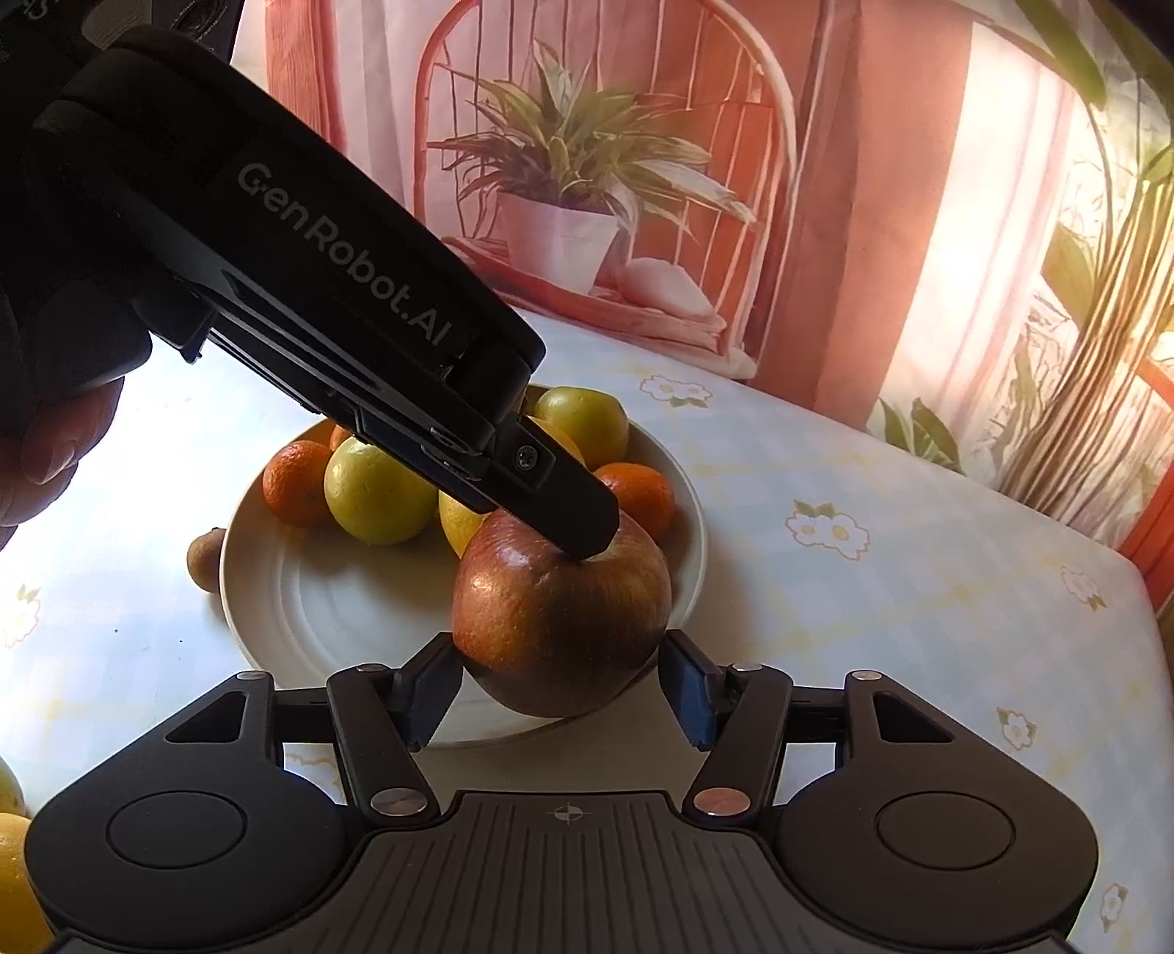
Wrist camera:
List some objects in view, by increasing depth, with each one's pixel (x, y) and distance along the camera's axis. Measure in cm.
yellow fruit: [459, 523], 18.8 cm
yellow fruit: [372, 495], 19.6 cm
white plate: [303, 607], 20.0 cm
yellow fruit: [596, 422], 22.8 cm
pink curtain: [876, 158], 28.5 cm
red wicker chair: [735, 95], 30.8 cm
potted green plant: [569, 166], 42.1 cm
white flower pot: [565, 248], 47.5 cm

